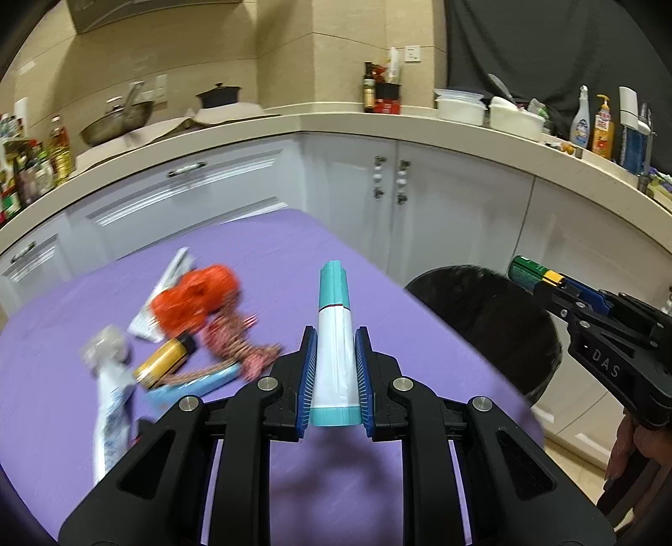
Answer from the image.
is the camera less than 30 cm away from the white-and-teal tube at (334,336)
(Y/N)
Y
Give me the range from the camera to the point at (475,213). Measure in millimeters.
512 mm
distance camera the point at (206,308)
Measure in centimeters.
23.8 cm
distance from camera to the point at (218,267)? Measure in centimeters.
24.3 cm
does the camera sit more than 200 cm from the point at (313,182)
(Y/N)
N
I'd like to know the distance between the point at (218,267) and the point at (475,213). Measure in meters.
0.522 m
